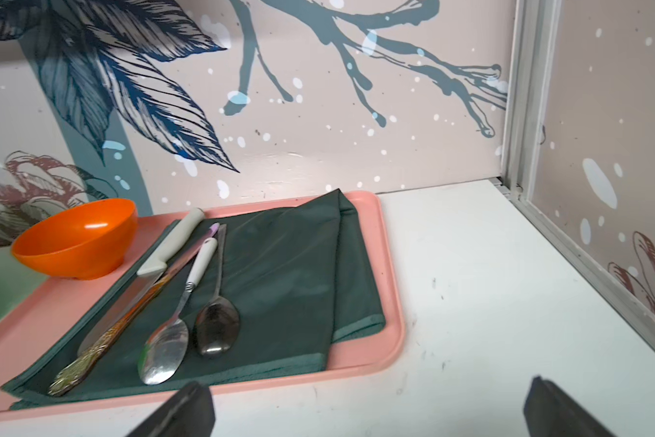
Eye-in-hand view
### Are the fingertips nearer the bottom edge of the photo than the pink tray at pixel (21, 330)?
yes

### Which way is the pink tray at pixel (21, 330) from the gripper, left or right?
left

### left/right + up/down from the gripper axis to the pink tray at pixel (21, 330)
left by 333 mm, down by 150 mm

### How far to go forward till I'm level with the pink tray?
around 167 mm

